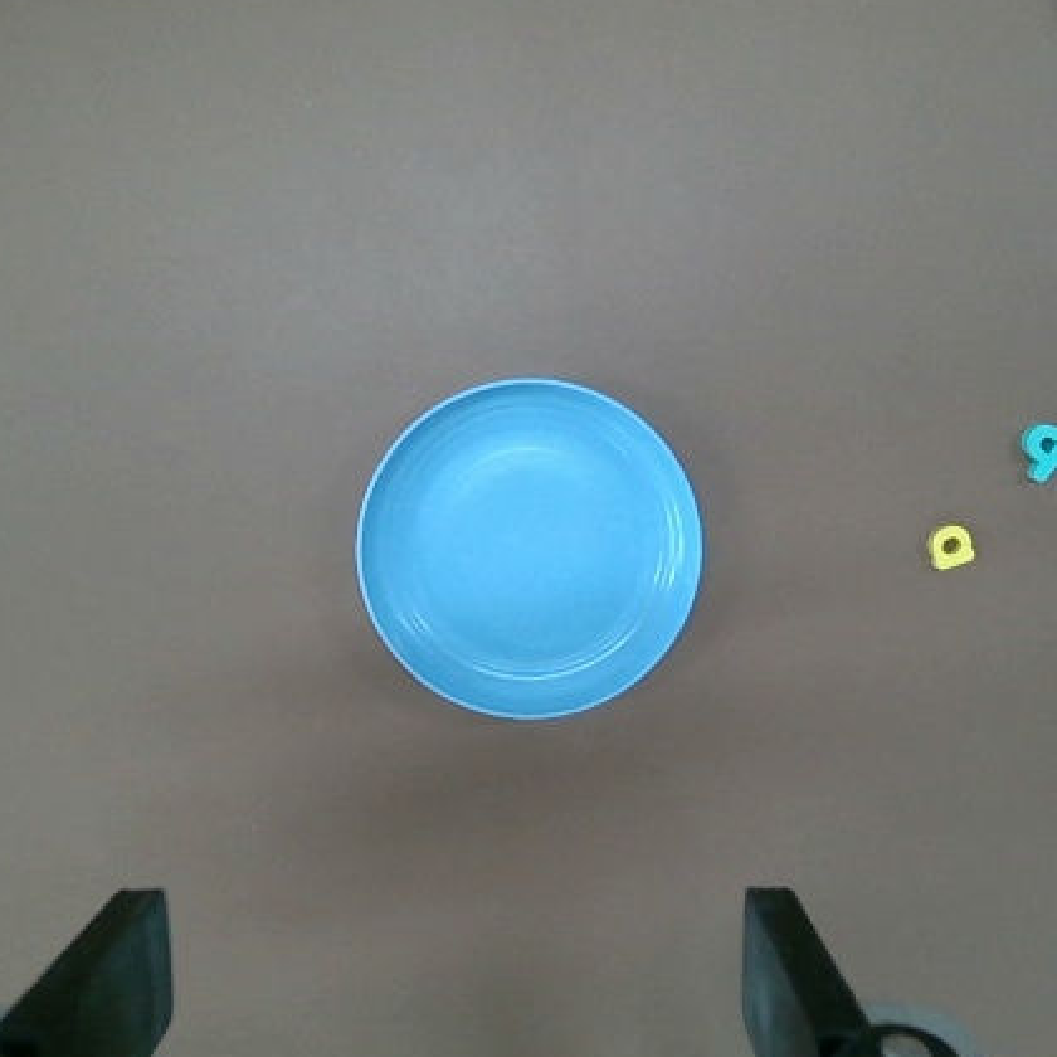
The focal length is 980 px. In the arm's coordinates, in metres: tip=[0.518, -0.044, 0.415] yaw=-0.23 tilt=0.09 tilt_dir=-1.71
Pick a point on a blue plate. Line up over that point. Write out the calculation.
Blue plate: at (527, 529)
Where the gripper would land: (497, 523)
Gap right in the picture ≈ 0.016 m
Gap up in the picture ≈ -0.004 m
Picture right, in the arm's axes = (cos(yaw), sin(yaw)) = (cos(-0.23), sin(-0.23)) = (0.974, -0.228)
Picture up, in the arm's axes = (-sin(yaw), cos(yaw)) = (0.228, 0.974)
Move = gap right × picture right + gap up × picture up = 0.016 × (0.974, -0.228) + (-0.004) × (0.228, 0.974) = (0.015, -0.008) m
New position = tip + move = (0.518, -0.044) + (0.015, -0.008) = (0.533, -0.052) m
Length of the move = √(0.015² + (-0.008)²) = 0.017 m
Lined up before moving (within 0.02 m)? 0.017 < 0.02, so yes
